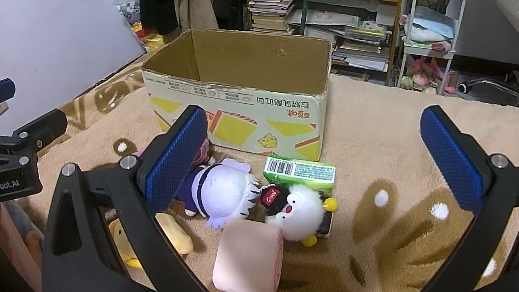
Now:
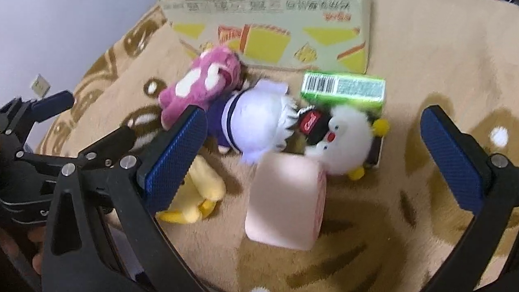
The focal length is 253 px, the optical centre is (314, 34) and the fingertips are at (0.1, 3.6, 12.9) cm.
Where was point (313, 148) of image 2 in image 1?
[273, 217]
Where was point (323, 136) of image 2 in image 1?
[282, 208]
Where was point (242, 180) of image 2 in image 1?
[206, 240]
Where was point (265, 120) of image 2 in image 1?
[232, 191]
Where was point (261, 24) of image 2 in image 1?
[232, 112]
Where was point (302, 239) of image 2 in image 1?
[264, 290]
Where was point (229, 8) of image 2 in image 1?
[206, 94]
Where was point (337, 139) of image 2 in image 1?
[294, 211]
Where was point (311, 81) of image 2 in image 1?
[273, 163]
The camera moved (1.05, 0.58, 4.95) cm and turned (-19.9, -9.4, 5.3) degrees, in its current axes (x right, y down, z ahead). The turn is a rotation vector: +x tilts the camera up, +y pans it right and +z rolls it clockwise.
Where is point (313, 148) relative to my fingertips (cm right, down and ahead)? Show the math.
Same point in image 1: (273, 217)
Lens distortion: too large to triangulate
Estimated depth ≈ 19.2 cm
Right of the camera ≈ 0.0 cm
Down from the camera ≈ 9.3 cm
Offset = (right, down, depth) - fingertips = (0.0, 9.3, 19.2) - (0.1, 3.6, 12.9) = (-0.1, 5.7, 6.3) cm
Would closing now pinch that exact spot? no
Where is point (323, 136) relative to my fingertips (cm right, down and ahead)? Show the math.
Same point in image 1: (282, 208)
Lens distortion: too large to triangulate
Estimated depth ≈ 19.2 cm
Right of the camera ≈ 0.8 cm
Down from the camera ≈ 8.2 cm
Offset = (right, down, depth) - fingertips = (0.8, 8.2, 19.2) - (0.1, 3.6, 12.9) = (0.7, 4.6, 6.3) cm
Would closing now pinch that exact spot? no
